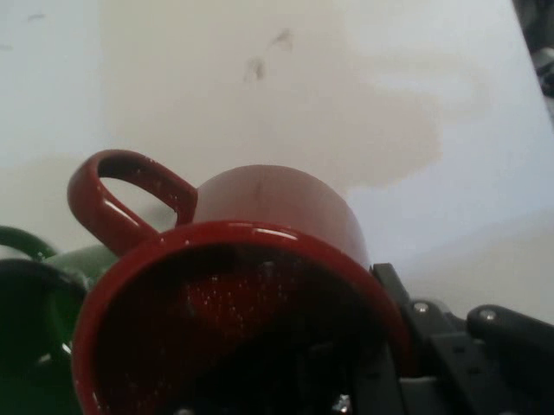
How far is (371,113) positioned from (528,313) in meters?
0.125

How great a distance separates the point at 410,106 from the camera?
0.261m

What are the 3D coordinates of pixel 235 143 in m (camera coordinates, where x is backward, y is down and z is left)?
(-0.280, -0.034, 0.022)

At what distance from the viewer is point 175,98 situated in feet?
0.934

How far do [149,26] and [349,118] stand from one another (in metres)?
0.119

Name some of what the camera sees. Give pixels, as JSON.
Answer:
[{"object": "green mug", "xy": [35, 303]}, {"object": "red mug", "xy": [260, 286]}]

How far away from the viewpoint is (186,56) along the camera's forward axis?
28.2 cm

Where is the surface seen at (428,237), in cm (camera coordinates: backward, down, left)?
(-26.5, 1.5, -7.6)

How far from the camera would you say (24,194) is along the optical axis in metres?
0.302

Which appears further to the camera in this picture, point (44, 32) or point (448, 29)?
point (44, 32)

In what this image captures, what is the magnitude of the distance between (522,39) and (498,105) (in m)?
0.033

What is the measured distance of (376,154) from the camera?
0.266m

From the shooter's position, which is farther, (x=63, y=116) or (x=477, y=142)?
(x=63, y=116)

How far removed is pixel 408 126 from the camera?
262mm

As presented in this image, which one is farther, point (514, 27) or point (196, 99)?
point (196, 99)

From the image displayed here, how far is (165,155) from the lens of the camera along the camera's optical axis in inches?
11.29

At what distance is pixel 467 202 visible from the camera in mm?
261

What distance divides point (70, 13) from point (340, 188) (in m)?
0.177
